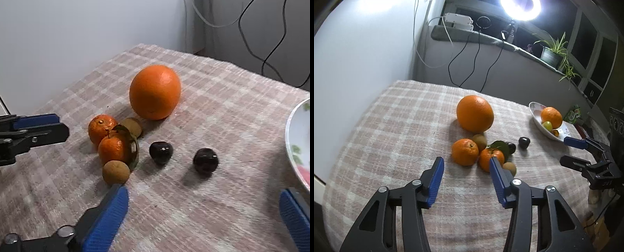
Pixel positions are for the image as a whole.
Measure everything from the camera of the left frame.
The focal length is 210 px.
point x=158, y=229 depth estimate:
16.8 cm.
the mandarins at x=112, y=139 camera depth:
22.4 cm.
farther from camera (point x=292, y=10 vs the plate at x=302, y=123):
Point x=292, y=10.
